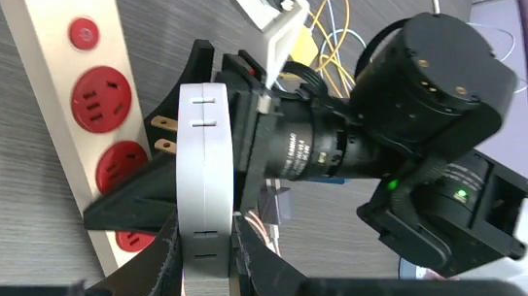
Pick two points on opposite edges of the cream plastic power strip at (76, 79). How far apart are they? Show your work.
True span ≈ 5.2 cm
Edges: (35, 95), (128, 60)
Span in the image = √((128 - 35)² + (95 - 60)²) = 99 px
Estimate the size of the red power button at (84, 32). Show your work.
True span ≈ 1.5 cm
Edges: (84, 17), (84, 49)
Span in the image = 49 - 17 = 32 px
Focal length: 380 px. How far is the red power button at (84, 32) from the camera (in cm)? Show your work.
Distance = focal length × true span / span in the image = 380 × 1.5 / 32 = 17.8 cm
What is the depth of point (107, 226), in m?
0.224
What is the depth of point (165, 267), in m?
0.088
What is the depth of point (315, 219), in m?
0.480
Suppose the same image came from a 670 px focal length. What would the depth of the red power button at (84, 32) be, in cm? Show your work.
Distance = focal length × true span / span in the image = 670 × 1.5 / 32 = 31.4 cm
